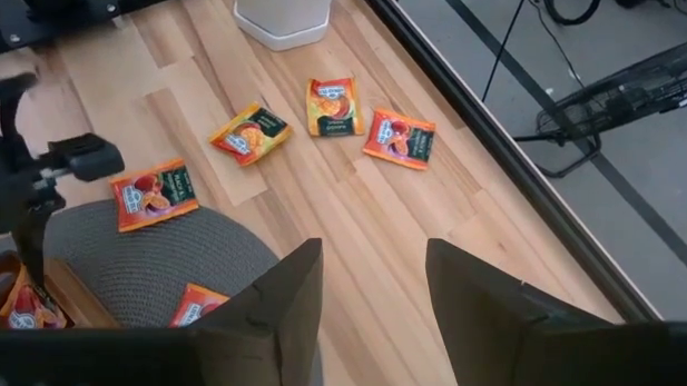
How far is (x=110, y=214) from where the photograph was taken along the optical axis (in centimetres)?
36.5

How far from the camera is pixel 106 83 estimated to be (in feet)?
1.38

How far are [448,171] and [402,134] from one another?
0.230 feet

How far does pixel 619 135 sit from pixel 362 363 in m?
1.70

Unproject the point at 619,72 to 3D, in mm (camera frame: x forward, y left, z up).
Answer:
(1214, -941, 410)

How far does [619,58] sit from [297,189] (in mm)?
1939

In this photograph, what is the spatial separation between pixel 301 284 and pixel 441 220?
34.8cm

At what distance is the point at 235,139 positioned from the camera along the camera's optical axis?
0.40 m

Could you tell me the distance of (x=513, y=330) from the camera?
0.209 ft

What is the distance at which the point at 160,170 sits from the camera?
38.6 cm

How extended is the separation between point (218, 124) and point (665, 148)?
187.8 cm

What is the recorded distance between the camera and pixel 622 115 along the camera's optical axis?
1.09m

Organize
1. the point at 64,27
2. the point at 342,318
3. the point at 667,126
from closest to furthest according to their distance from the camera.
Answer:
1. the point at 342,318
2. the point at 64,27
3. the point at 667,126

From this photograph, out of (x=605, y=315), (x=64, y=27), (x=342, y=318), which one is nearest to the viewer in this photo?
(x=342, y=318)

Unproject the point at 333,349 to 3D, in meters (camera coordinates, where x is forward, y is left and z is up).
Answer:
(0.342, 0.010, -0.149)

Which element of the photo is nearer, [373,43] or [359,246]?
[359,246]

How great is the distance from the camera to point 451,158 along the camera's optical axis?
0.43 meters

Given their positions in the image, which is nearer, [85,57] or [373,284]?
[373,284]

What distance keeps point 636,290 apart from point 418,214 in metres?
0.24

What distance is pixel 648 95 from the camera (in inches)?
42.25

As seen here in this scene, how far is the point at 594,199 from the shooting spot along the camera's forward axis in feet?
4.57

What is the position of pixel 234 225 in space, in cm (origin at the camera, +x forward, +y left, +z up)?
(37.4, 11.3, -3.3)

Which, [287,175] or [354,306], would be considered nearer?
[354,306]
